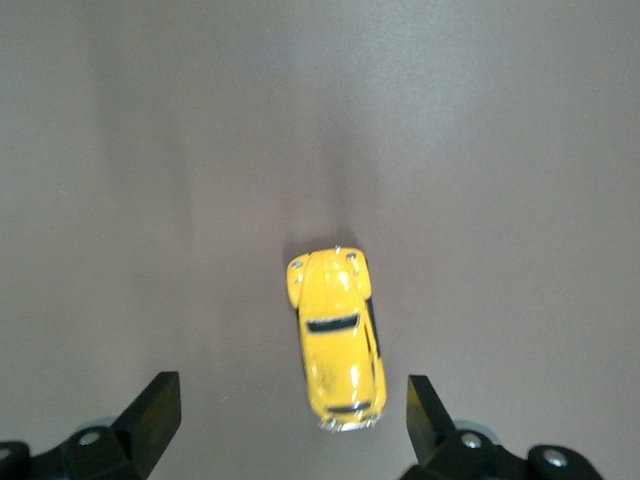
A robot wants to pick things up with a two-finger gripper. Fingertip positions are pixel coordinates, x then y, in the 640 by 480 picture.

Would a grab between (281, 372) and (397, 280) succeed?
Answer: Yes

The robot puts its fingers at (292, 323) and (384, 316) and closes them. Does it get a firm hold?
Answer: Yes

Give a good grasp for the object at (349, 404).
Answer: [[287, 343], [391, 325]]

